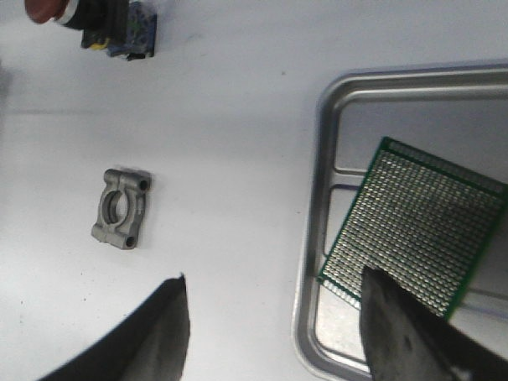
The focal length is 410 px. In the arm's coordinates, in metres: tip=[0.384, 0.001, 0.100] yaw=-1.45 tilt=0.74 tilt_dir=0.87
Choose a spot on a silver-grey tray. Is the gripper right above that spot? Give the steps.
Silver-grey tray: at (472, 117)
Where the gripper would land: (380, 284)
Offset right in the picture ≈ 0.046 m
Offset up in the picture ≈ 0.072 m
Picture right, in the arm's axes = (cos(yaw), sin(yaw)) = (cos(-1.45), sin(-1.45)) = (0.121, -0.993)
Picture up, in the arm's axes = (-sin(yaw), cos(yaw)) = (0.993, 0.121)
Move = offset right × picture right + offset up × picture up = 0.046 × (0.121, -0.993) + 0.072 × (0.993, 0.121) = (0.077, -0.037) m
Target = tip + move = (0.384, 0.001) + (0.077, -0.037) = (0.461, -0.036) m
Distance to move = √(0.077² + (-0.037)²) = 0.085 m
Lined up (within 0.02 m)? 0.085 ≥ 0.02, so no
